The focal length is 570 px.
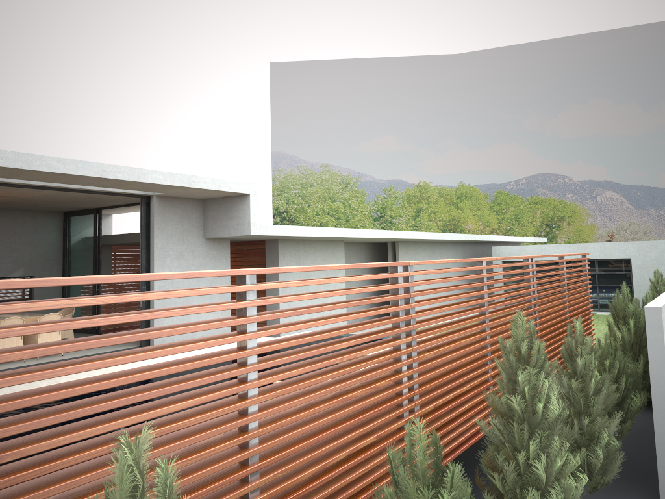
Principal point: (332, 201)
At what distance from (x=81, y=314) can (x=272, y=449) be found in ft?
44.2

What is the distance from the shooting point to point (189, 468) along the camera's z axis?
2.77 metres

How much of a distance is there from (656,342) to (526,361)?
3.28 metres

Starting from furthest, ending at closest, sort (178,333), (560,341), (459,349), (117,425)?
(560,341), (459,349), (178,333), (117,425)

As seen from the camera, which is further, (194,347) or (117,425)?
(194,347)

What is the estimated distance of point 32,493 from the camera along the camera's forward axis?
2.08 m

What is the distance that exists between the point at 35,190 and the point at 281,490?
9847 mm

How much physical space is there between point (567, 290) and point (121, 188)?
8371 millimetres

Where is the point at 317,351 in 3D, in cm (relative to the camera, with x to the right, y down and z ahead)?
(-9, 93, 354)

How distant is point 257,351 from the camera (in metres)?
3.10

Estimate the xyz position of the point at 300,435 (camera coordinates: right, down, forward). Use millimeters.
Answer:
(-187, 1359, 3338)

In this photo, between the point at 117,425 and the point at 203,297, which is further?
the point at 203,297

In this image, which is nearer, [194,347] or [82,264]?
[194,347]

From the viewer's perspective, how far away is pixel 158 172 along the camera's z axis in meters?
10.8

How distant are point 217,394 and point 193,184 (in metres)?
9.01

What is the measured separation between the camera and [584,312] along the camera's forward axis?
10.1 m

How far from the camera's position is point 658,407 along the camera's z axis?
6.70 metres

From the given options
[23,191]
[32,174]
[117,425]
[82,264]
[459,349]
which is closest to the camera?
[117,425]

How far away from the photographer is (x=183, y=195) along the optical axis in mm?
12846

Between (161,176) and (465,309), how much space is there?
22.9ft

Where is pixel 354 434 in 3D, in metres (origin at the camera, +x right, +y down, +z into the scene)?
(0.14, 1.54, 3.80)

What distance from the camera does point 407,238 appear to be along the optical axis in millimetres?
18988

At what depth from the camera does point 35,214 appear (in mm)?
15191
